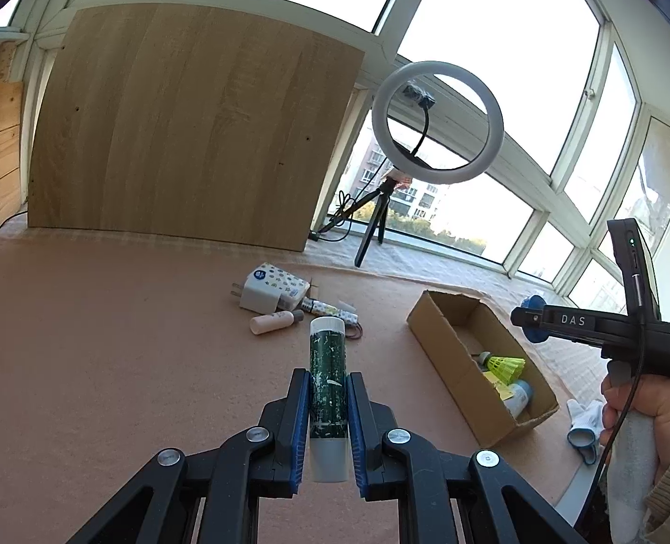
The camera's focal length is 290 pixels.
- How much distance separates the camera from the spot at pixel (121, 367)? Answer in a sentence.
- It's roughly 215 mm from the lens.
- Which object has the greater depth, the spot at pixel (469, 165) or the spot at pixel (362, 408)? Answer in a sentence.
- It would be the spot at pixel (469, 165).
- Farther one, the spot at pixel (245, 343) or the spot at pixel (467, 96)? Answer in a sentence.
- That would be the spot at pixel (467, 96).
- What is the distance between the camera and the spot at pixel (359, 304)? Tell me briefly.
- 466 mm or so.
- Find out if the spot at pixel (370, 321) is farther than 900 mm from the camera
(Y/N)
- N.
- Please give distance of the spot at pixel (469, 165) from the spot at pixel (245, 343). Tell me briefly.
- approx 501 mm
